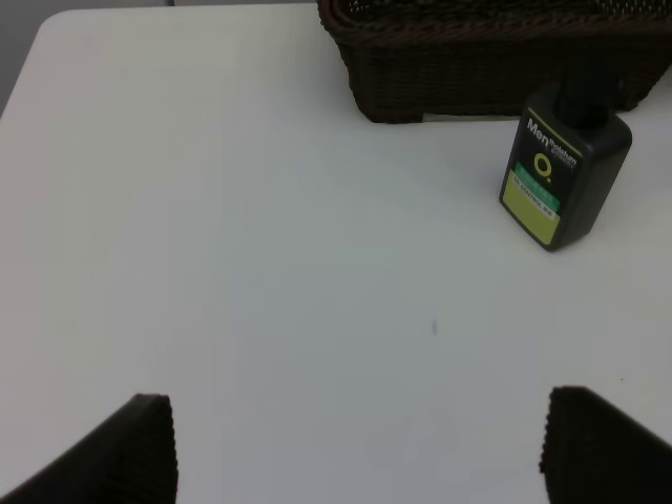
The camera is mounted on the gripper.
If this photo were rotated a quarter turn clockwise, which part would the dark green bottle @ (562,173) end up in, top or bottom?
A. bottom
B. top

A

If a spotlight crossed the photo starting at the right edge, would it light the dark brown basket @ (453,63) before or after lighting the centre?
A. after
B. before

B

